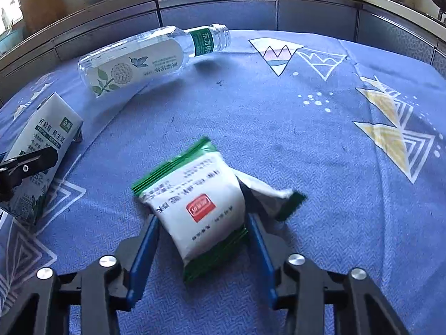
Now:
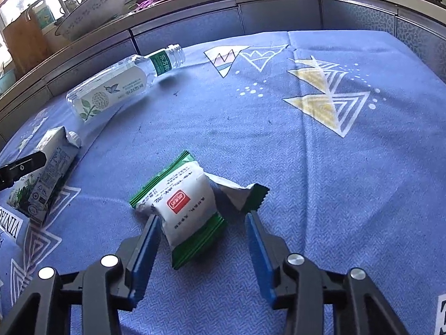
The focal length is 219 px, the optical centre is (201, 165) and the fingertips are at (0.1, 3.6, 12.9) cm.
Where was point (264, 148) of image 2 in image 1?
[342, 183]
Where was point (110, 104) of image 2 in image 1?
[133, 81]
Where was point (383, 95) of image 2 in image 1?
[445, 142]
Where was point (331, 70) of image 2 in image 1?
[399, 100]
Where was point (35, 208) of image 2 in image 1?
[25, 205]
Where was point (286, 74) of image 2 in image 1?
[355, 92]
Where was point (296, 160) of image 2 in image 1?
[375, 205]
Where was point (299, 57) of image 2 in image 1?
[363, 74]
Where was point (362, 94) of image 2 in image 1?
[428, 137]
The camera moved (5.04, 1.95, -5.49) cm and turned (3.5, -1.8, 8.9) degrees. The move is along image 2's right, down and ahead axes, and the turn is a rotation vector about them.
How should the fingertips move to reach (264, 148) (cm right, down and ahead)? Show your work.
Match in image 1: (342, 183)
Lens distortion: too large to triangulate
Depth by eye ≈ 18.2 cm
Right of the camera = (x − centre x) × depth / focal length = (264 − 201) × 18.2 / 219 = 5.2 cm
Down from the camera = (y − centre y) × depth / focal length = (148 − 165) × 18.2 / 219 = -1.4 cm
Offset = (right, down, depth) − fingertips = (5.2, -1.4, 18.2) − (0.1, 3.6, 12.9) = (5.1, -5.0, 5.3) cm
Between the fingers? no
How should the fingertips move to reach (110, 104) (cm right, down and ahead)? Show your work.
Match in image 1: (133, 81)
Lens distortion: too large to triangulate
Depth by eye ≈ 30.6 cm
Right of the camera ≈ -13.9 cm
Down from the camera ≈ -9.3 cm
Offset = (right, down, depth) − fingertips = (-13.9, -9.3, 30.6) − (0.1, 3.6, 12.9) = (-14.0, -12.9, 17.7) cm
Between the fingers? no
